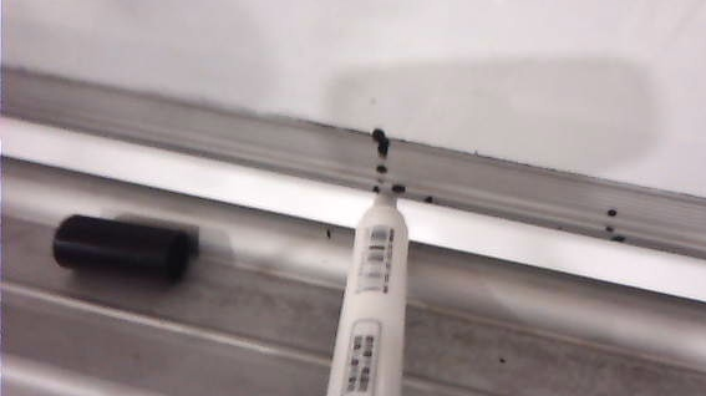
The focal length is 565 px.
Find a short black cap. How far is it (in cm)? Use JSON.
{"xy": [123, 248], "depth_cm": 15.6}
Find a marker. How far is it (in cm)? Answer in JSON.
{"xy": [372, 333], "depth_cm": 12.1}
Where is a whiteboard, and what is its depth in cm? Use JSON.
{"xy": [498, 8], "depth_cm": 12.4}
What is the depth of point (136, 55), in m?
0.154
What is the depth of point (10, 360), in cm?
13.8
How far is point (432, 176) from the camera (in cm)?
15.5
